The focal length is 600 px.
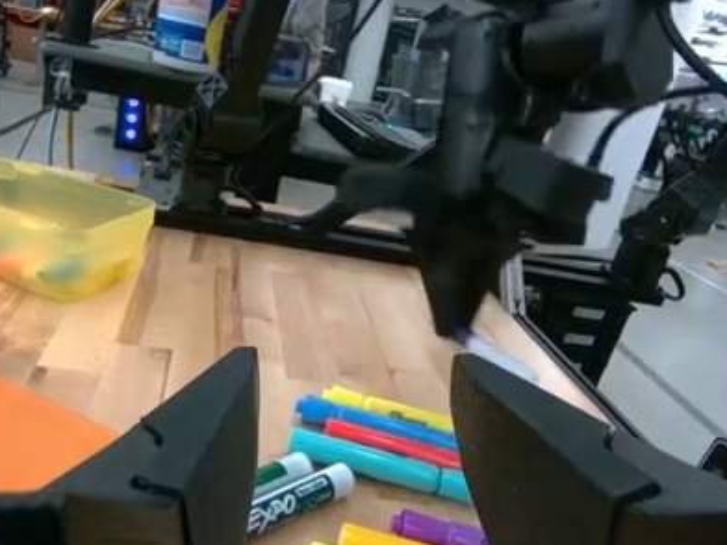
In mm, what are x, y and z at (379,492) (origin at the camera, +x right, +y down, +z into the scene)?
(9, 131, 361)

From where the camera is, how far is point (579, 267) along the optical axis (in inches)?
34.54

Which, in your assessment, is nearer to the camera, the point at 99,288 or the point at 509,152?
the point at 509,152

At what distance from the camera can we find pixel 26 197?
58.3 cm

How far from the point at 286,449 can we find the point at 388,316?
25.4 centimetres

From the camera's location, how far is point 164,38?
0.94 meters

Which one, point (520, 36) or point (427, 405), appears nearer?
point (520, 36)

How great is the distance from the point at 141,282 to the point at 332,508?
0.997 ft

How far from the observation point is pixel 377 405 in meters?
0.42

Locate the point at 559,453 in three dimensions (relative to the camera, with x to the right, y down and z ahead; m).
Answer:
(0.023, 0.021, 0.073)

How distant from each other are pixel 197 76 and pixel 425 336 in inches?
24.42

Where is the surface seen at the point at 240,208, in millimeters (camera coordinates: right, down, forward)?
(-157, -81, 749)

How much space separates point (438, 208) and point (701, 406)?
8.780ft

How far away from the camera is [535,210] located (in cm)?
37.2

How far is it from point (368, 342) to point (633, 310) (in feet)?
1.61

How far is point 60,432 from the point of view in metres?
0.26

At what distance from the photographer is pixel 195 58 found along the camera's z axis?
0.95 metres

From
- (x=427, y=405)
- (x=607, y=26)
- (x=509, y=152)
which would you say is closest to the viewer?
(x=607, y=26)

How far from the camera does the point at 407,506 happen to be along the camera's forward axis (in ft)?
1.17

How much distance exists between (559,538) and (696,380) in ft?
10.45

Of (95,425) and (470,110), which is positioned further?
(470,110)

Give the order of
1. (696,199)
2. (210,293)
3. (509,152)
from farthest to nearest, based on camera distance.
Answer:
(696,199) > (210,293) > (509,152)

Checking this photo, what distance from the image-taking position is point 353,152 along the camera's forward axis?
1.07m
